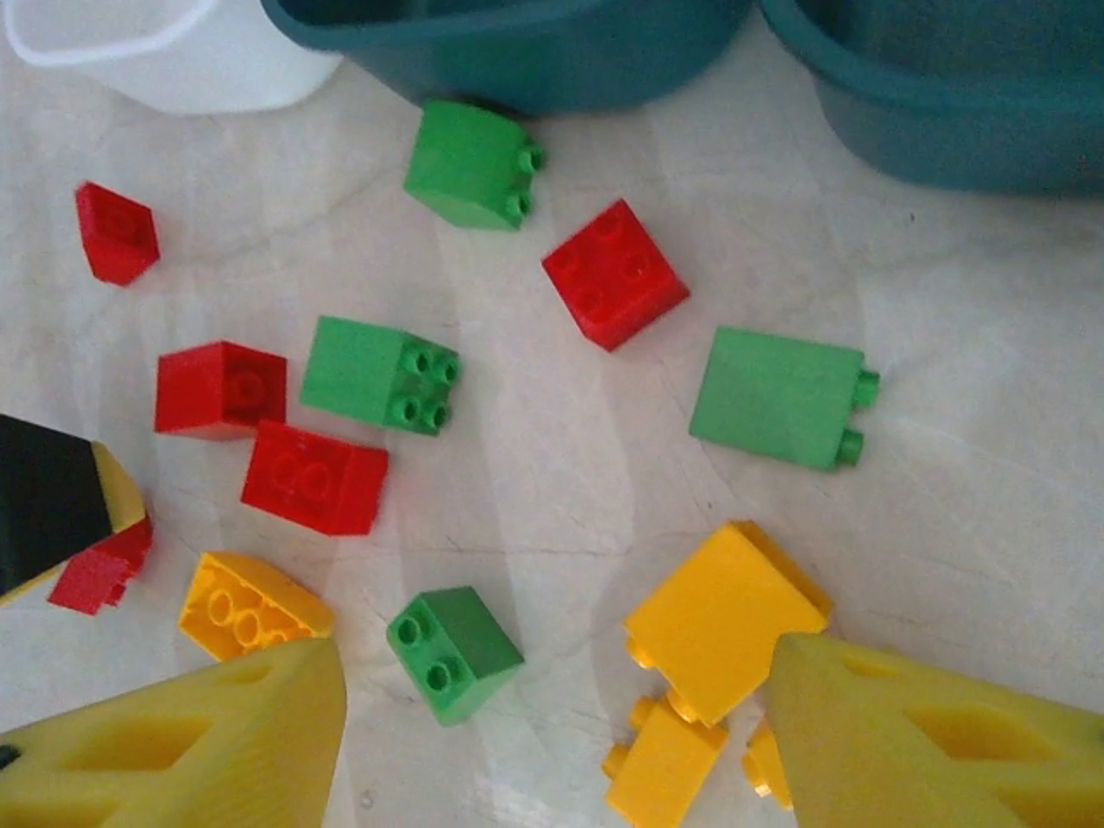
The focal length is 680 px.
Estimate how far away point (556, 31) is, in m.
0.17
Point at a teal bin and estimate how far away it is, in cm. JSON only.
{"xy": [520, 42], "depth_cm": 18.1}
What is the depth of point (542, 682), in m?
0.21
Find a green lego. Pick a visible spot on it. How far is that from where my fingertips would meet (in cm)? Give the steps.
Where the fingertips would meet: at (554, 671), depth ≈ 9.3 cm
Green lego: at (452, 652), depth ≈ 19.4 cm
Ahead = object depth - fingertip depth = 19.4 - 9.3 = 10.1 cm
Right of the fingertips ≈ -2.8 cm
Down from the fingertips ≈ 3.3 cm
Distance = sqrt(ahead^2 + right^2 + down^2) = sqrt(10.1^2 + (-2.8)^2 + 3.3^2) = 11.0 cm
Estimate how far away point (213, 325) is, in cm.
30.4
